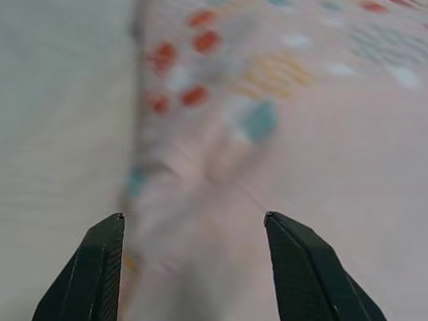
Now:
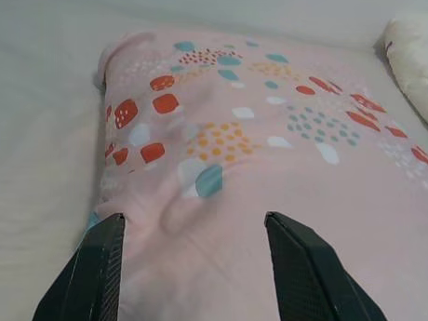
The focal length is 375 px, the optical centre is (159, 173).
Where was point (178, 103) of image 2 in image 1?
[220, 39]
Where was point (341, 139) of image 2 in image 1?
[421, 58]
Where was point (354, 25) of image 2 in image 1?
out of view
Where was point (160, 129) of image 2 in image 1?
[201, 70]
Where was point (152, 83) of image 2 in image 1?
[190, 21]
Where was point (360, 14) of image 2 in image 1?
out of view
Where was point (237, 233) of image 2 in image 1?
[295, 177]
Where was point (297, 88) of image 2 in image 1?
[362, 6]
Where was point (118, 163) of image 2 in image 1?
[158, 111]
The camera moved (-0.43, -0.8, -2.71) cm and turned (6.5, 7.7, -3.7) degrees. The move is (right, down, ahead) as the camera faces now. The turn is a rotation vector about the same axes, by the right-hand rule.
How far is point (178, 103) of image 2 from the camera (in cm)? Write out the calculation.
In image 1: (220, 39)
Lens distortion: small
With the camera's turn undone = (220, 39) rotated by (-6.5, -7.7, 3.7) degrees = (175, 89)
Disparity in y = 89 - 103 = -14 px
Pixels from centre = 89 - 173 = -84 px
Depth = (focal length × move down - pixels from centre × move ahead) / disparity = (375 × (-0.8) - (-84) × (-2.71)) / (-14) = (-300 - 227.64) / (-14) = -527.64 / (-14) = 37.7 cm
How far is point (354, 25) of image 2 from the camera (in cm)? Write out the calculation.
In image 1: out of view, so can't triangulate
Depth ≈ 81.3 cm
